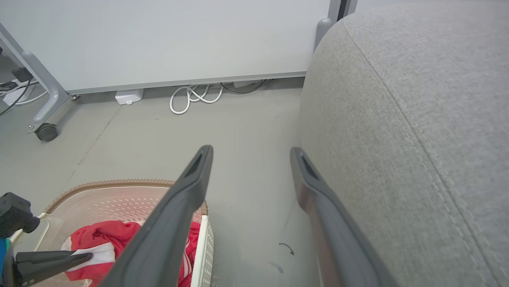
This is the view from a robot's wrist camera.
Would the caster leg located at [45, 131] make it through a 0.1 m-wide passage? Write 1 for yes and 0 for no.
1
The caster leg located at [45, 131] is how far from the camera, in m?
0.635
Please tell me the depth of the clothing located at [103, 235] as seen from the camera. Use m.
0.299
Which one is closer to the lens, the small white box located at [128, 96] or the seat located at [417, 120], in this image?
seat
